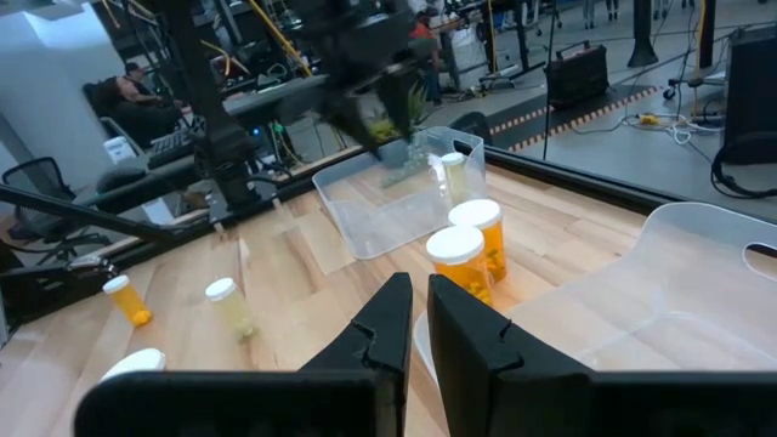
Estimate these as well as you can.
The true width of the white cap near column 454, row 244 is 0.044 meters.
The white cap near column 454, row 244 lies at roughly 0.305 meters from the camera.
